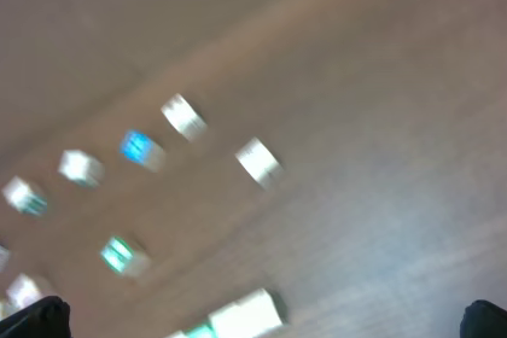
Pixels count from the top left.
I need the approach-axis distance from the fingertips to the whitish cube at pixel (256, 158). A rough figure will do.
The along-axis distance from the fingertips to the whitish cube at pixel (256, 158) works out to 302 mm.
hmm, the whitish cube at pixel (256, 158)... left of my hand or right?
Relative to the gripper, the whitish cube at pixel (256, 158) is on the left.
